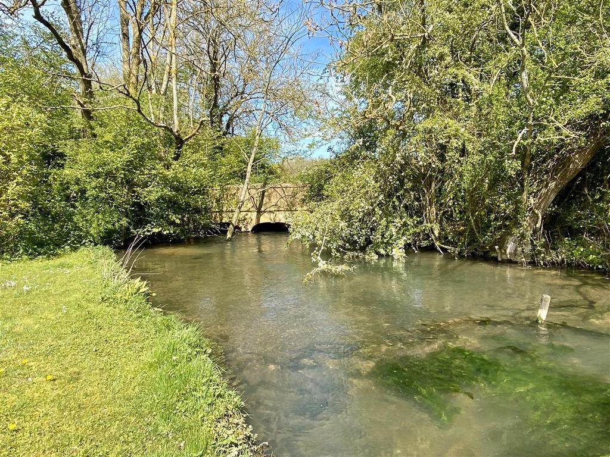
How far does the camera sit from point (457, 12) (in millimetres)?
11133

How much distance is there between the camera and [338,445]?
3.51 meters

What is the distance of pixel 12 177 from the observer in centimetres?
944

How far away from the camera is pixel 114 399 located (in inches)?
138

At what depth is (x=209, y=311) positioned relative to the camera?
23.8 ft

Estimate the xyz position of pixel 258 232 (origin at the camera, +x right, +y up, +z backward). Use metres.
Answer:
(-2.86, -0.24, -21.95)

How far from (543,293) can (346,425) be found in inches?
257

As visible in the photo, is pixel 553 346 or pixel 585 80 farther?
pixel 585 80

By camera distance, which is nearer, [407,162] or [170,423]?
[170,423]

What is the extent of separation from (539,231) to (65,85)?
56.8ft

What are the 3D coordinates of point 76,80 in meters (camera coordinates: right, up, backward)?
(-9.36, 6.07, -14.70)

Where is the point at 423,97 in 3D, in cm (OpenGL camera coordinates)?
(392, 435, -1189)

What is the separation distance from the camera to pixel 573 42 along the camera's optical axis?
8.61 m

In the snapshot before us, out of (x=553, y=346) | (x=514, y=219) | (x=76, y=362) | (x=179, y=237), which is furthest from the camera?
(x=179, y=237)

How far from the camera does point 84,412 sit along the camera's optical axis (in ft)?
10.8

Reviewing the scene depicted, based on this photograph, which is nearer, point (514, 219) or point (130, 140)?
point (514, 219)

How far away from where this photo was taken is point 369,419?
12.7 feet

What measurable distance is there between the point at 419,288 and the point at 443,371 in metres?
4.06

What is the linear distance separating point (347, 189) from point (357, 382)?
8652mm

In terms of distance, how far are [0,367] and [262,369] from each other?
296 cm

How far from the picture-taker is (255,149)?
60.5ft

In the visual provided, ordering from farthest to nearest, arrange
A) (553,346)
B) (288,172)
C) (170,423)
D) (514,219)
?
(288,172) > (514,219) > (553,346) > (170,423)

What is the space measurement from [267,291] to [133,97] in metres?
6.74
